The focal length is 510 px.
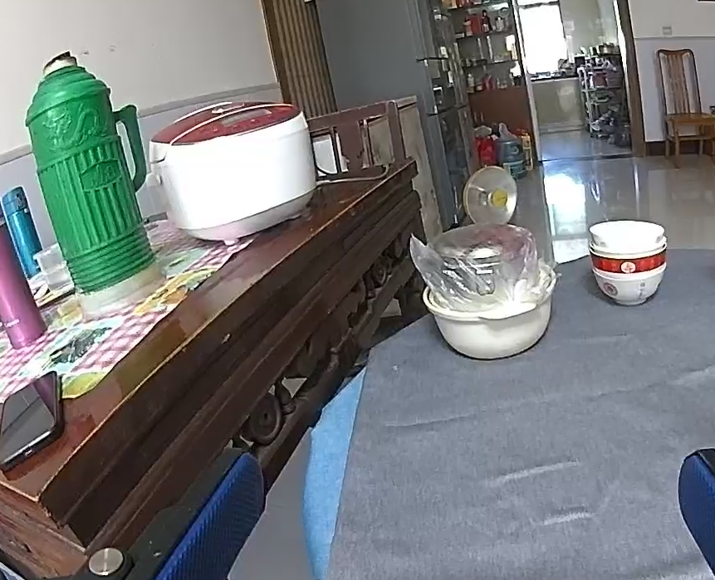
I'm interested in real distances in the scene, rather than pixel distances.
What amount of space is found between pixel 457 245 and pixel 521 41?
433.8 cm

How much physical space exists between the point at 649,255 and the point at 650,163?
12.903 ft

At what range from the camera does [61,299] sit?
30.16 inches

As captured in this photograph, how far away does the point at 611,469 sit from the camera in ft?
1.376

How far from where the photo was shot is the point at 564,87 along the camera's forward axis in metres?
4.356

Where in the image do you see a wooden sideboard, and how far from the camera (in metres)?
(202, 338), 0.472 metres

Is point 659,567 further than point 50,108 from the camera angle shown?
No

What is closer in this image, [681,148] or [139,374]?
[139,374]

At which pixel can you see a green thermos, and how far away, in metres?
[90, 187], 0.567 metres

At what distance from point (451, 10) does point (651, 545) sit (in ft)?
15.770

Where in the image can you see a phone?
(29, 419)

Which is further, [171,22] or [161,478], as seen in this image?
[171,22]

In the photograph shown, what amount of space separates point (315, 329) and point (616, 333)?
410 mm

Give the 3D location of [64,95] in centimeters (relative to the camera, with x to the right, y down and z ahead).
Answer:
(-37.4, -23.5, 52.3)

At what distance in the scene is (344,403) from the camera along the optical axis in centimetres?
65.1

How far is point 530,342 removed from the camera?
64.8cm

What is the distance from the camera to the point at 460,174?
3398mm

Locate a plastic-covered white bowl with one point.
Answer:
(487, 295)

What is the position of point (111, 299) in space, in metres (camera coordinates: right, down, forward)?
(-0.319, 0.009, 0.603)

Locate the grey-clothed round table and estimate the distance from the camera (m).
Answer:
[550, 470], 0.447 m

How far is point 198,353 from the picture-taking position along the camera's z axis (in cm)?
46.5

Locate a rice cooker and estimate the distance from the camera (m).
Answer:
(236, 172), 0.682 m

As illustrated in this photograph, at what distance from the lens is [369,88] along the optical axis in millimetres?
2974
